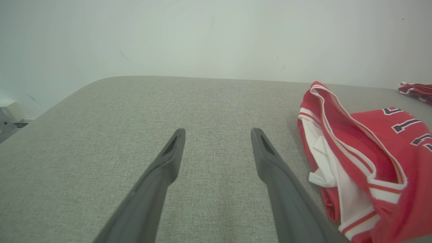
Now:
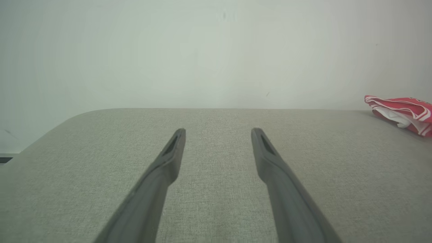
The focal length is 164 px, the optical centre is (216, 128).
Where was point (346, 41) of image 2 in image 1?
[371, 13]
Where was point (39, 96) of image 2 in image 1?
[59, 63]
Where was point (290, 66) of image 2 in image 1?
[309, 39]
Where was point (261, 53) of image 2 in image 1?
[279, 23]
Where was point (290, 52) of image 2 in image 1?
[310, 22]
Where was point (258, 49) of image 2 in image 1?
[277, 18]
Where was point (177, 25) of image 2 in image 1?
out of view
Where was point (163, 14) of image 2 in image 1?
out of view
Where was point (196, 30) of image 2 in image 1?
out of view
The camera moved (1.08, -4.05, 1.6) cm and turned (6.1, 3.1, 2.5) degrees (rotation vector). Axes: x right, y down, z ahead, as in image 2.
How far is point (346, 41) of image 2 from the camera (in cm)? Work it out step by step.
Match in image 1: (371, 13)
Lens distortion: too large to triangulate
Estimated depth: about 56.9 cm
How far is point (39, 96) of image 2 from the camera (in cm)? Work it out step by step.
Match in image 1: (59, 63)
Lens distortion: too large to triangulate
Estimated depth: about 55.3 cm
